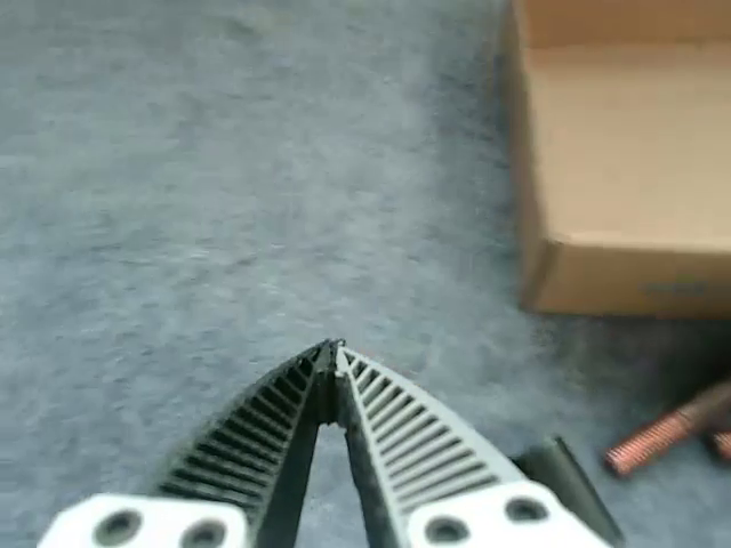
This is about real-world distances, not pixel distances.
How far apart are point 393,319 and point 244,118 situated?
0.131 metres

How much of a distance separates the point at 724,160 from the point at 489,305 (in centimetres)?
12.2

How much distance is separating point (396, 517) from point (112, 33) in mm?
315

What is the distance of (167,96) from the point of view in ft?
0.879

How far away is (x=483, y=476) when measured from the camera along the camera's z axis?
82 millimetres

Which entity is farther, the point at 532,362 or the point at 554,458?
the point at 532,362

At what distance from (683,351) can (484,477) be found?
143mm

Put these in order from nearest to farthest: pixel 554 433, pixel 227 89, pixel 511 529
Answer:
pixel 511 529 → pixel 554 433 → pixel 227 89

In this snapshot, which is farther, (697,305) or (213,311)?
(213,311)

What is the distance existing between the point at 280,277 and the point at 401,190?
66mm

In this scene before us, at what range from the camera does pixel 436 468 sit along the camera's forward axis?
3.39 inches

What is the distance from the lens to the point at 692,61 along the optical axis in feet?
0.806

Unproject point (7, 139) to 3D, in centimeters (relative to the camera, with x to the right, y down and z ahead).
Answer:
(-18.4, -6.8, 26.4)

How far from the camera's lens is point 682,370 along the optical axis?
185 millimetres

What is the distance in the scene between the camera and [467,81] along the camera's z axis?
0.256 meters

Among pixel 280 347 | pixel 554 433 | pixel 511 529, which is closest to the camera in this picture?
pixel 511 529

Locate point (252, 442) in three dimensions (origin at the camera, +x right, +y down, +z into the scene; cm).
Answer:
(-2.0, 3.0, 9.3)

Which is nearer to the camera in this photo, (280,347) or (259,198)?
(280,347)

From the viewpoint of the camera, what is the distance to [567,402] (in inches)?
7.21

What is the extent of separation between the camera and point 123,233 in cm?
23.2

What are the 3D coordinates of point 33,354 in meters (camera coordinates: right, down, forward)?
(-0.134, 0.033, 0.209)

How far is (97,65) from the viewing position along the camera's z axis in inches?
11.16

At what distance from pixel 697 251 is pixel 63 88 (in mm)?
303
